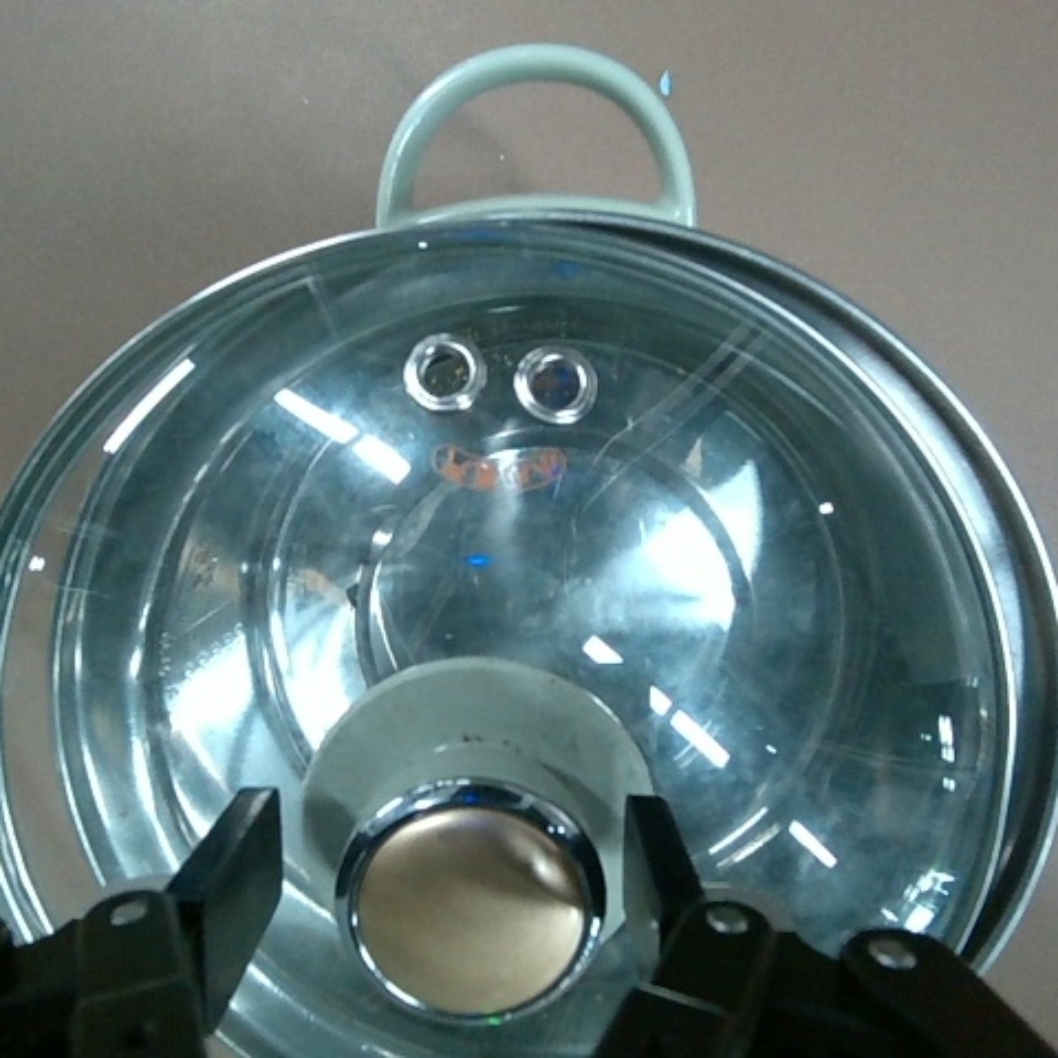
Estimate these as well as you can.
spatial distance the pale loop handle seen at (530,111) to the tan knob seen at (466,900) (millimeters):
264
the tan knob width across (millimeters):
38
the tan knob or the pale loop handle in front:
tan knob
